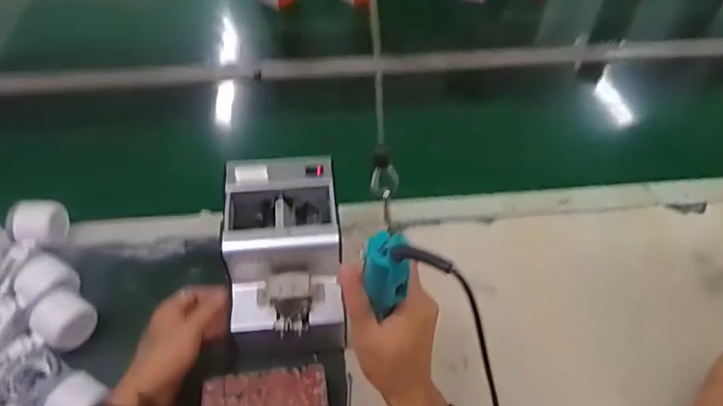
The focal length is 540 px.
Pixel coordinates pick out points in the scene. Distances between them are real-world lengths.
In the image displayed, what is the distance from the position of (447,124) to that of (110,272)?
1084 mm

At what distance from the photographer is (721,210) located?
75.8 cm

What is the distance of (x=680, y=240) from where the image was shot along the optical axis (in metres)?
0.728

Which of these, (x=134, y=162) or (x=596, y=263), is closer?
(x=596, y=263)

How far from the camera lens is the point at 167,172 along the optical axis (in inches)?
52.29

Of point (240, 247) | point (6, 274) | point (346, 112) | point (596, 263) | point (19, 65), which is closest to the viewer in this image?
point (240, 247)

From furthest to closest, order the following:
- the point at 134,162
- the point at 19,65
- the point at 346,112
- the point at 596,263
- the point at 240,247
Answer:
1. the point at 346,112
2. the point at 134,162
3. the point at 19,65
4. the point at 596,263
5. the point at 240,247

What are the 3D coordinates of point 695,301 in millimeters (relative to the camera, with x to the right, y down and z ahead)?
(416, 123, 676)

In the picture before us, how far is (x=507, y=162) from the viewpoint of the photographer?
1.556 m

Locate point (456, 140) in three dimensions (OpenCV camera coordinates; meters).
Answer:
(0.274, -0.180, 1.566)

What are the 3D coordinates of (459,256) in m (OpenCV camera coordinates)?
(0.129, 0.070, 0.715)

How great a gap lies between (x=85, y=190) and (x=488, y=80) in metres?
1.046

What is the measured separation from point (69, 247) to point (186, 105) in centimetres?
69.2

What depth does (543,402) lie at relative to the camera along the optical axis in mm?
621

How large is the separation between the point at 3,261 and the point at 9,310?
0.222 ft

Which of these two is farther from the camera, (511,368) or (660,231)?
(660,231)

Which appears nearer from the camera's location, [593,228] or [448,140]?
[593,228]

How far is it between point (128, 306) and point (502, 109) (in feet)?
3.773

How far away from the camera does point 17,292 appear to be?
2.044 ft

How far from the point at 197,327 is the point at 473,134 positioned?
1.148m

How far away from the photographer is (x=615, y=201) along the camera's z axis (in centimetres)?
76.7

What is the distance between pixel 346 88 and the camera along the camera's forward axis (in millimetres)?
1482

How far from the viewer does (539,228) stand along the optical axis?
0.736 meters
